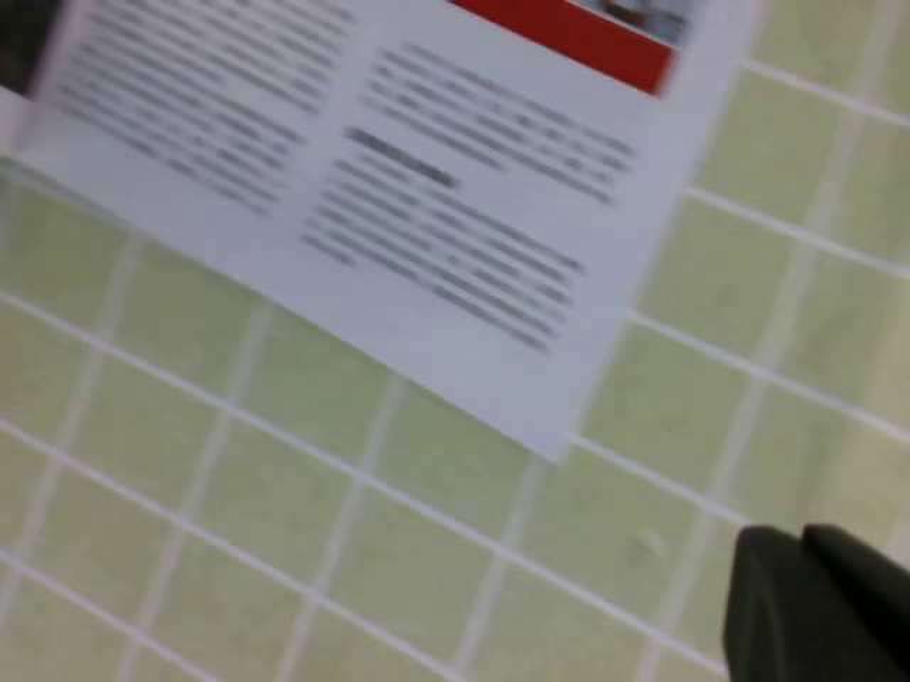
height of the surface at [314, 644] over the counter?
0.0 cm.
